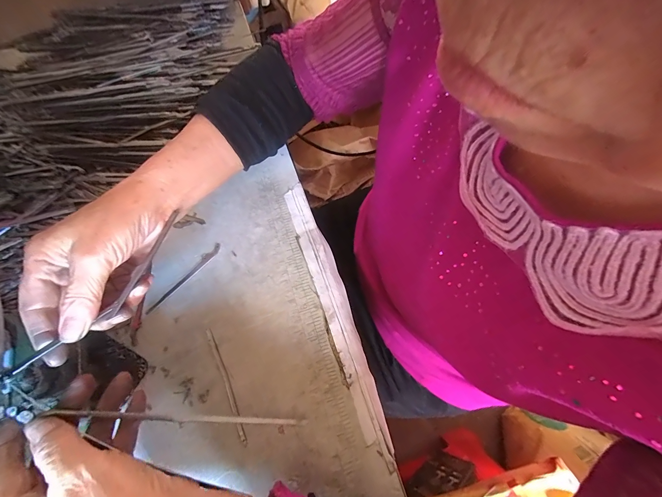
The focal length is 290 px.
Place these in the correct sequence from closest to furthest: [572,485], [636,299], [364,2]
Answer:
1. [636,299]
2. [364,2]
3. [572,485]

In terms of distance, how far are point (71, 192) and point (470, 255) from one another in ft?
1.31

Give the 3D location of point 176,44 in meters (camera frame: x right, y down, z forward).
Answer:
(-0.199, -0.263, 0.380)

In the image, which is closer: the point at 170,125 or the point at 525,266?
the point at 525,266

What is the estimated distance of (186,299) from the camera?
27.9 cm

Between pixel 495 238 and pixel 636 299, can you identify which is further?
pixel 495 238

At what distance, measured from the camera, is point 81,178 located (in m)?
0.32

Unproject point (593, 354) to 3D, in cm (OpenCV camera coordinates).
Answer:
(12.1, 4.9, 13.5)

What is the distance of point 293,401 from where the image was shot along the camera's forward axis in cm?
24.5

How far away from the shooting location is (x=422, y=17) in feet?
0.65

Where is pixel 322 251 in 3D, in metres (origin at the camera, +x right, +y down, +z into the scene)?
(-0.009, 0.003, 0.293)

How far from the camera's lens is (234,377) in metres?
0.25

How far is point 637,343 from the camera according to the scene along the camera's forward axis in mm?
126

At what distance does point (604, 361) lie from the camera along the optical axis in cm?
13.1

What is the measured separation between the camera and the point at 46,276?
0.20 meters

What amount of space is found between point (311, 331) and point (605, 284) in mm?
203

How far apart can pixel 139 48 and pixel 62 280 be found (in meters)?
0.33

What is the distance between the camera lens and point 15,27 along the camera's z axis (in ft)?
1.33

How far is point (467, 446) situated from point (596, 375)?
81.1 cm

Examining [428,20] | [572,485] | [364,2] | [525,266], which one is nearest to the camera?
[525,266]

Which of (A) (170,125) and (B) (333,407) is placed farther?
(A) (170,125)

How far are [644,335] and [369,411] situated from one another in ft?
0.59

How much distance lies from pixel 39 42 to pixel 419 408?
28.00 inches
